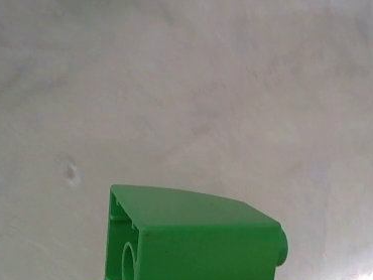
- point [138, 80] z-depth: 158 mm.
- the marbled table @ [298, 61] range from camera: 156 mm.
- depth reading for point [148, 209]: 88 mm.
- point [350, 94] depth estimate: 154 mm.
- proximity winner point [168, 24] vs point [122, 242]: Point [122, 242].
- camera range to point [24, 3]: 162 mm.
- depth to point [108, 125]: 157 mm.
